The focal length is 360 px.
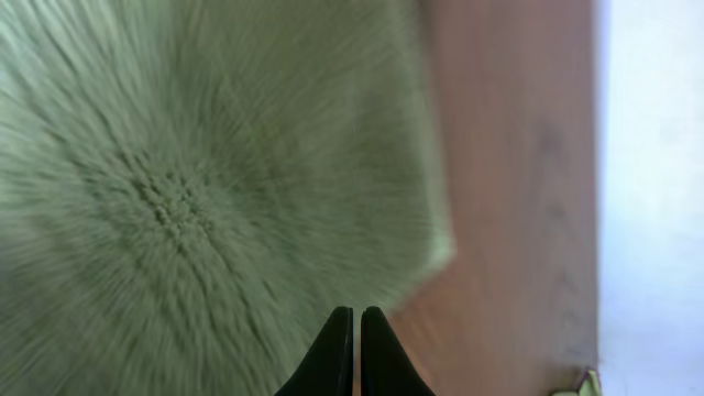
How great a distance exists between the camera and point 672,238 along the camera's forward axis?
40.6 cm

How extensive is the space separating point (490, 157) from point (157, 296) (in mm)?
204

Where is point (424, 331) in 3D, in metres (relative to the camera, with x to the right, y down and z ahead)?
(0.048, 0.092, 0.248)

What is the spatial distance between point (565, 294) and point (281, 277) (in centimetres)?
42.0

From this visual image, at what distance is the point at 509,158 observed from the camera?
254mm

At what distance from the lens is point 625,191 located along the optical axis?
39.9cm

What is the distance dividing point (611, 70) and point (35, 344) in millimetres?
412

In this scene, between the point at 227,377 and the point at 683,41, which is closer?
the point at 227,377

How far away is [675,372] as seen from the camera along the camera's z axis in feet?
1.925

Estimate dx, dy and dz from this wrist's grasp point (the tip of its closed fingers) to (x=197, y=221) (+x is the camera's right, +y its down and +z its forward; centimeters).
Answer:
(-5.5, -2.6, 3.1)

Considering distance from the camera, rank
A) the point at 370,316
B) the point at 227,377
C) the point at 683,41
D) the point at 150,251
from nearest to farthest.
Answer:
the point at 370,316, the point at 150,251, the point at 227,377, the point at 683,41

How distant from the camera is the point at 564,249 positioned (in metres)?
0.386

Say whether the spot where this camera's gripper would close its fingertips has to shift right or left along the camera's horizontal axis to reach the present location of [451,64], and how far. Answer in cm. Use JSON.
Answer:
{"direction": "right", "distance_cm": 5.2}

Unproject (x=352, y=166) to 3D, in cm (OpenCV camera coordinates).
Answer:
(-0.1, -1.5, 16.4)

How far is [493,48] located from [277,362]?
205mm

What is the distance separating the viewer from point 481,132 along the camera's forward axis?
22.1 cm

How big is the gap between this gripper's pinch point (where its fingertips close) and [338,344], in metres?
0.025

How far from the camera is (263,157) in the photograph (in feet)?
0.444

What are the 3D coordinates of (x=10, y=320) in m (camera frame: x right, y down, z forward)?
(-0.098, 0.035, 0.101)

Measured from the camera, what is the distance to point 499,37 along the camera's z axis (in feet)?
0.673

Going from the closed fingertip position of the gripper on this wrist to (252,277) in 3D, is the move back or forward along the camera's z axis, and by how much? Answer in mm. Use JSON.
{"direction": "forward", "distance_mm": 52}

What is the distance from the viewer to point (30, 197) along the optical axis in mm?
96

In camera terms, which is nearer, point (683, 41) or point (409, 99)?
point (409, 99)

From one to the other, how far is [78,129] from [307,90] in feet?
0.245

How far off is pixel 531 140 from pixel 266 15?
0.218m

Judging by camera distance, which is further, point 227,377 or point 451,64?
point 451,64

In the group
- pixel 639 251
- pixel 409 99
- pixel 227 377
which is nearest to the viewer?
pixel 227 377
